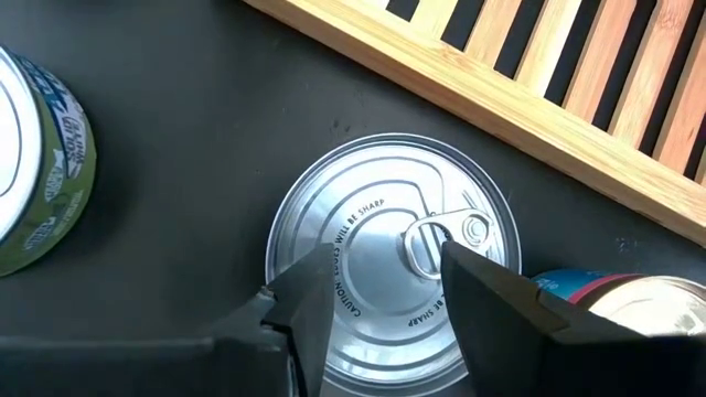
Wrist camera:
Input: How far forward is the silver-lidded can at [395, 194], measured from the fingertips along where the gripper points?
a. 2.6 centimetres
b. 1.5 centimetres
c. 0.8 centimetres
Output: a
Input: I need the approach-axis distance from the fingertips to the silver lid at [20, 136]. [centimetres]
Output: 0.8 centimetres
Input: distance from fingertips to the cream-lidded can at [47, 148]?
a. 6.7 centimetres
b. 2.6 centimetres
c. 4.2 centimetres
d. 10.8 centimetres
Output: d
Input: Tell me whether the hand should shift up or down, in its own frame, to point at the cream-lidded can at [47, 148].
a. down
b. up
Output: b
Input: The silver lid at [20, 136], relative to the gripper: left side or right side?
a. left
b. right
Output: a
